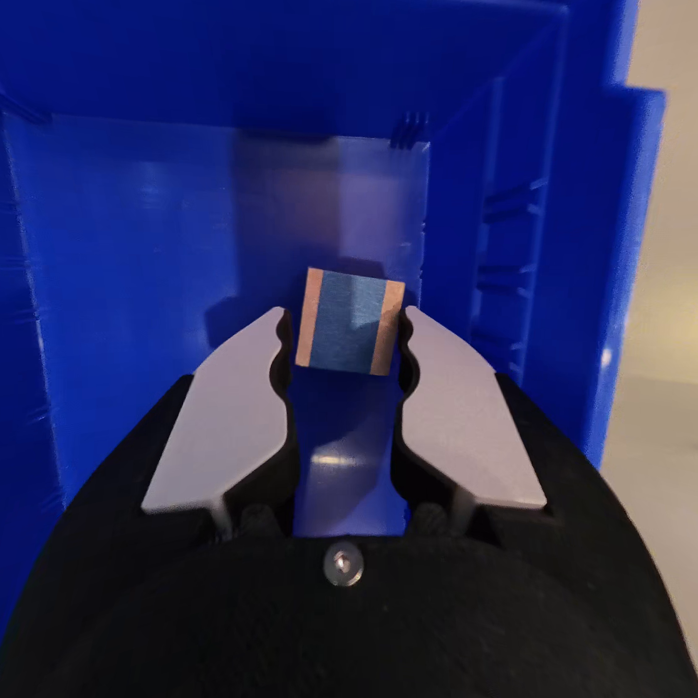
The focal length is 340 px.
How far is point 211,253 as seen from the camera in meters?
0.156

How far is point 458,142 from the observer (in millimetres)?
131

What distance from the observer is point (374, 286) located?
0.128 metres

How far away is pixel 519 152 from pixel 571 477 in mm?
91

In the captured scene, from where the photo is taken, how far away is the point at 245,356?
0.332ft

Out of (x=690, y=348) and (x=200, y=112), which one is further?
(x=690, y=348)

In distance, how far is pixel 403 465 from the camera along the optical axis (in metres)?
0.074

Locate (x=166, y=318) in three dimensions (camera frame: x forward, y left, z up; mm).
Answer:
(162, 89, 15)

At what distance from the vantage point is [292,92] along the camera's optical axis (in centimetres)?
11.6

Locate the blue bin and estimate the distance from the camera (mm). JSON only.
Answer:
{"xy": [251, 38], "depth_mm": 91}

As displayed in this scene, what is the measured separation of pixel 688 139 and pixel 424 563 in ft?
0.806

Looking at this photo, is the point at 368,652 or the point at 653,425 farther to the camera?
the point at 653,425

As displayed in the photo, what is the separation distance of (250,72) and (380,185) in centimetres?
7.1

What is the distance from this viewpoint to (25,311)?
149mm

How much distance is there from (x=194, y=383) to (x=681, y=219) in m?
0.252

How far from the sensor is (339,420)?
185 mm

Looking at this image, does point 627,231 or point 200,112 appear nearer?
point 627,231

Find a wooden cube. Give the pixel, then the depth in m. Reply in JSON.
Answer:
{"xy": [349, 321], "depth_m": 0.130}

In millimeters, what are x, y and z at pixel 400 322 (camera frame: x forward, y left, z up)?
(127, -19, 11)
